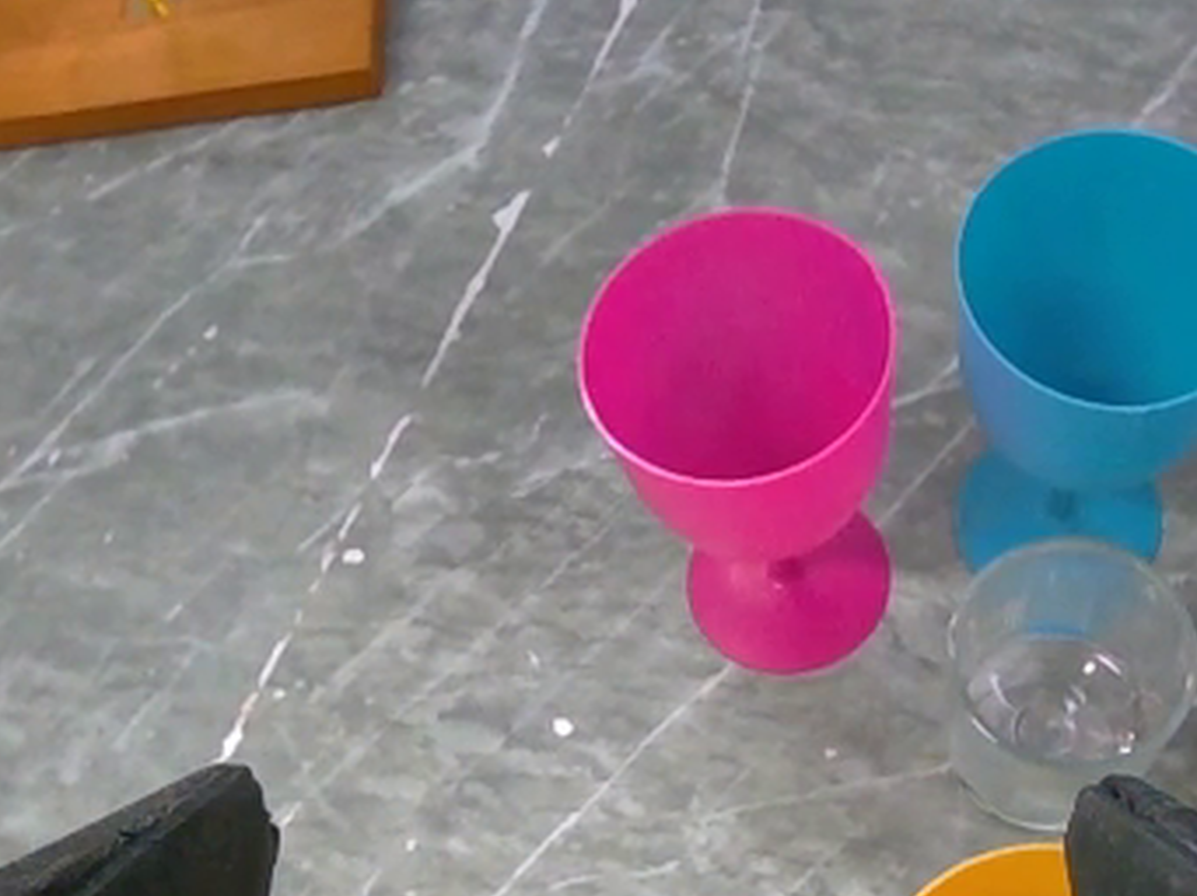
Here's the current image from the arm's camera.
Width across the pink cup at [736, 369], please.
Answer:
Approximately 75 millimetres
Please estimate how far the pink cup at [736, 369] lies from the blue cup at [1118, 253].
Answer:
Approximately 116 millimetres
